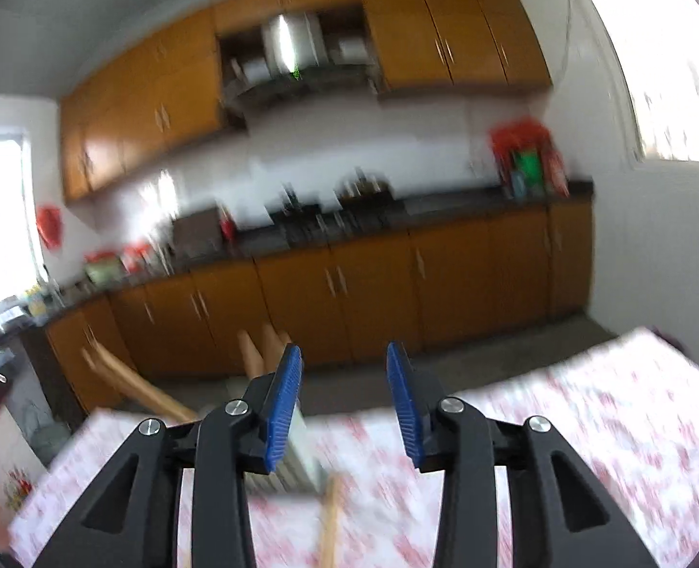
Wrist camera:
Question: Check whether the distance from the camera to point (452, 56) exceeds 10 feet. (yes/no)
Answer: No.

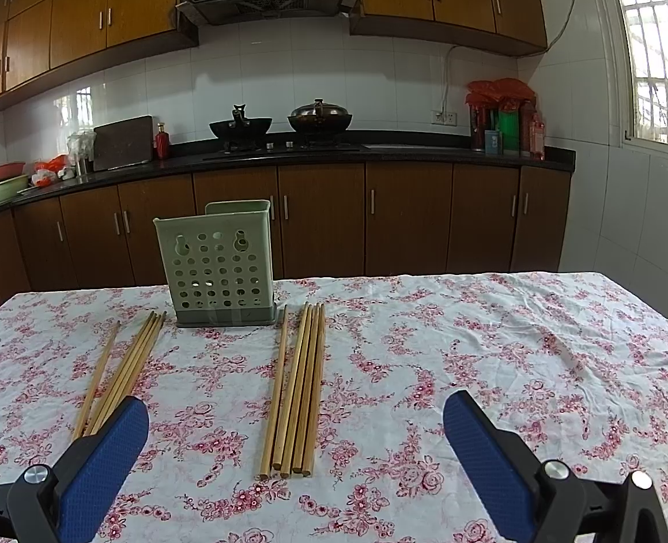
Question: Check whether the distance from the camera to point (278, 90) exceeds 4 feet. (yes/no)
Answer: Yes.

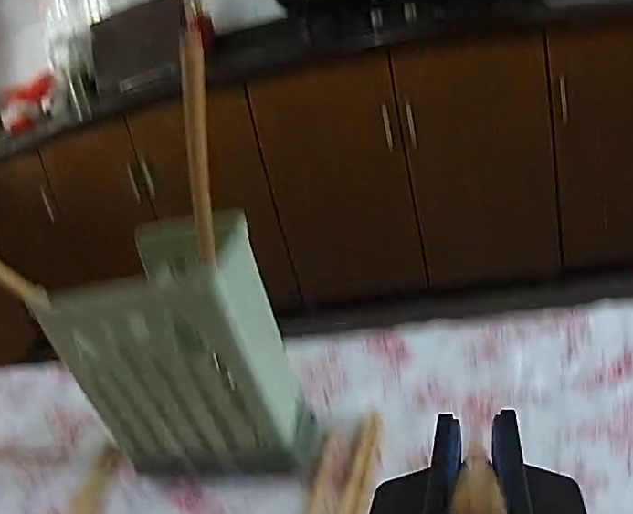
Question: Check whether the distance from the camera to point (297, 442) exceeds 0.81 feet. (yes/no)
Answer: Yes.

